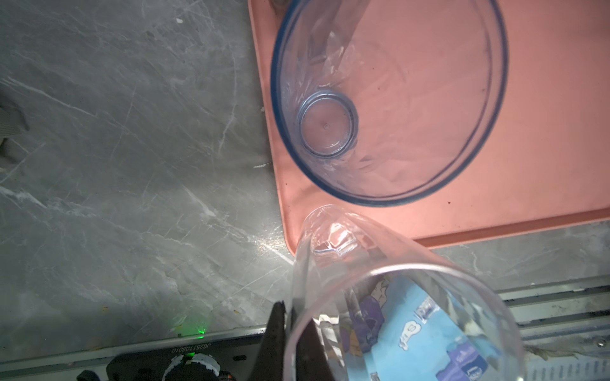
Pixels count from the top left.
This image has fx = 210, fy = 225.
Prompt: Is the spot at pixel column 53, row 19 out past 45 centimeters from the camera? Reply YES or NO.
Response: NO

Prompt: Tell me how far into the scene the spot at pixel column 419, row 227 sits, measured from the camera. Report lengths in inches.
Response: That's 9.1 inches.

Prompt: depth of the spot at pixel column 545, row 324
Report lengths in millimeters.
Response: That's 254 millimeters.

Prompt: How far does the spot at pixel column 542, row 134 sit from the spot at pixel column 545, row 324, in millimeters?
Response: 211 millimeters

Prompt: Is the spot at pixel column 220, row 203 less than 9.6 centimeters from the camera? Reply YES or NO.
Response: NO

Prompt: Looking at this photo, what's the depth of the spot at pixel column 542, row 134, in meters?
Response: Its depth is about 0.217 meters.

